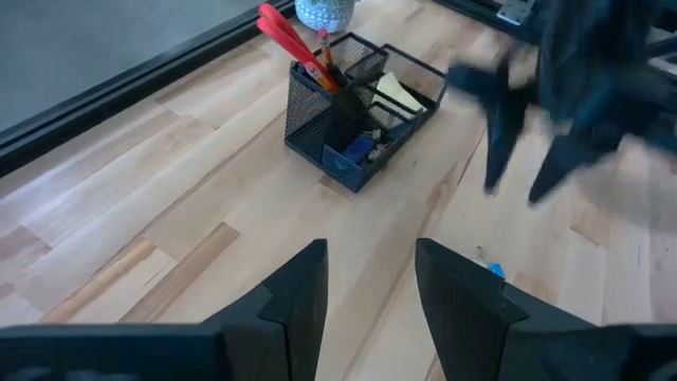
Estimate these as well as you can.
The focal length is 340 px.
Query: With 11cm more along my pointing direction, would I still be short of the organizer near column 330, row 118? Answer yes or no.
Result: yes
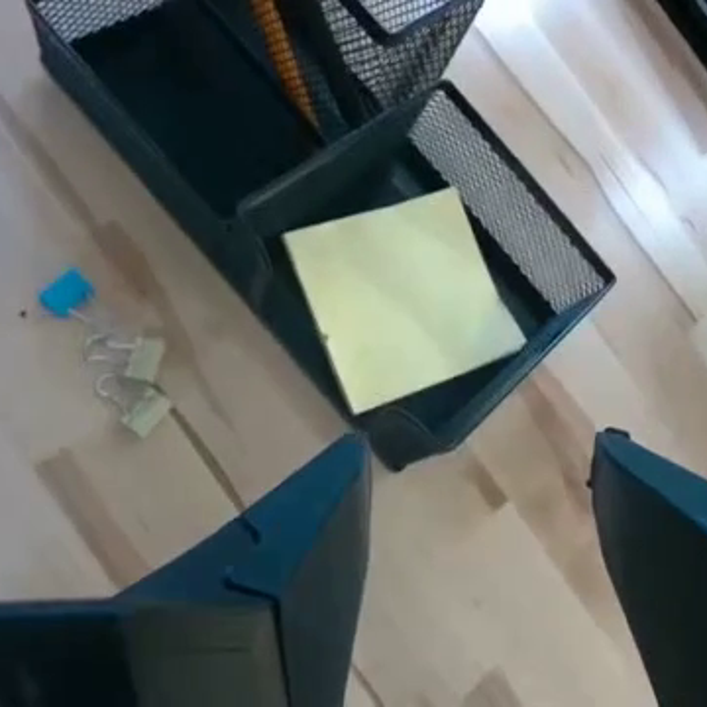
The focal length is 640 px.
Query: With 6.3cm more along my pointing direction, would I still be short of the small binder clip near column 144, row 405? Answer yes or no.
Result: yes
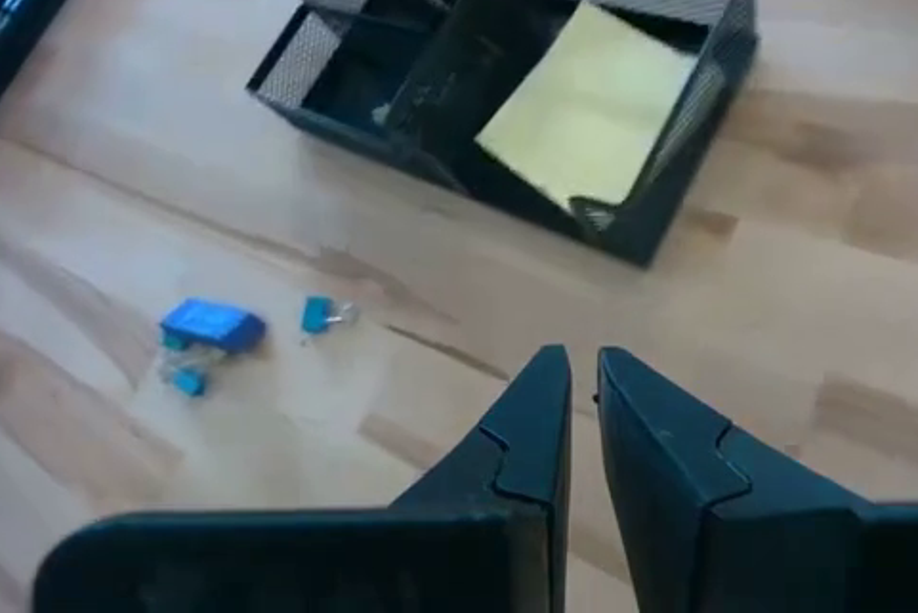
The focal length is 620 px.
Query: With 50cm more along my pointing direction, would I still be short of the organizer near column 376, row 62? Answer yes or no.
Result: no
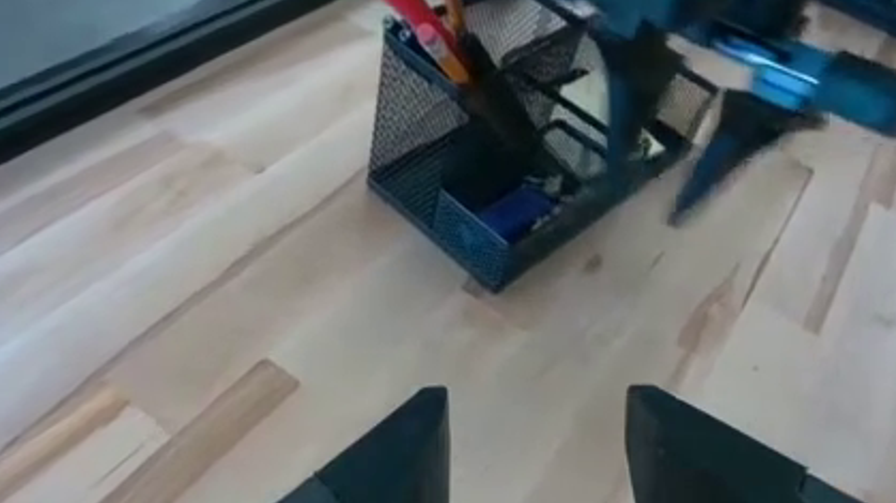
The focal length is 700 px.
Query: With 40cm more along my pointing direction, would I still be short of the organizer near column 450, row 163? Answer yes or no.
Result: no
